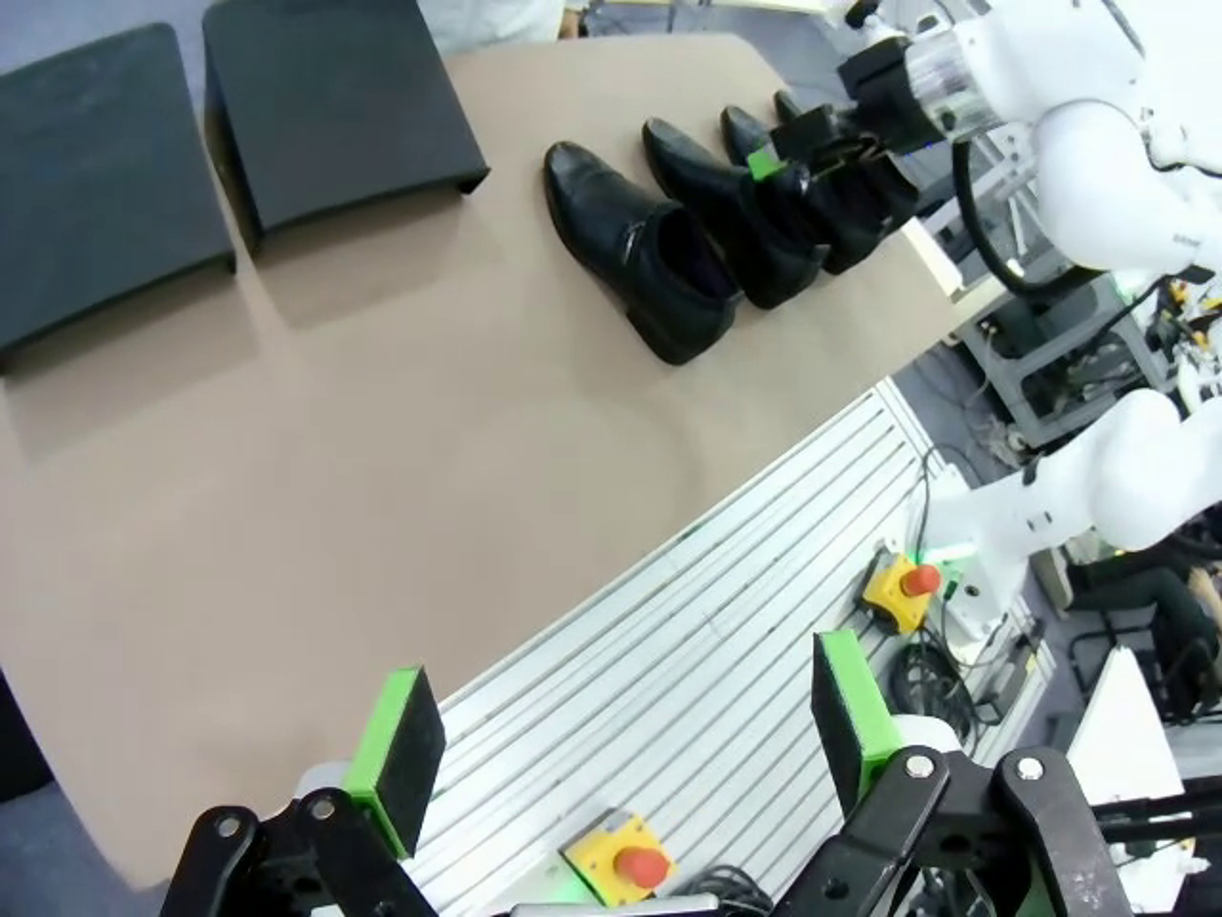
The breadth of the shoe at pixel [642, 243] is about 99mm.
